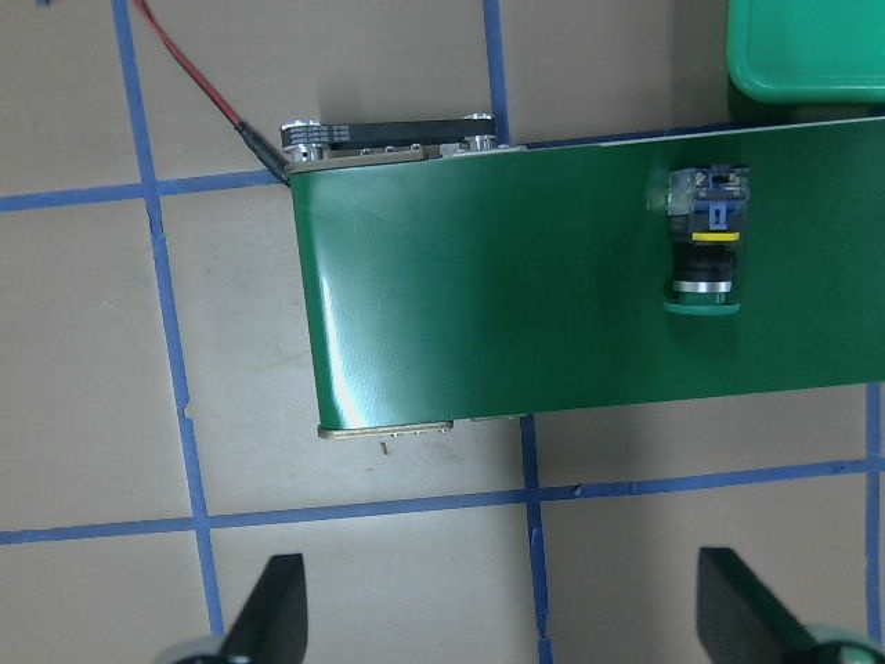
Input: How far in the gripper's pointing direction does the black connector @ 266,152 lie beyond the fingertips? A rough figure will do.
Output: Estimated 28 centimetres.
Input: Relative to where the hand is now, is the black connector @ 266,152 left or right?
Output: Confirmed: left.
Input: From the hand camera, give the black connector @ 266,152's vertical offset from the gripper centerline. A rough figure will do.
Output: Looks like 15 centimetres up.
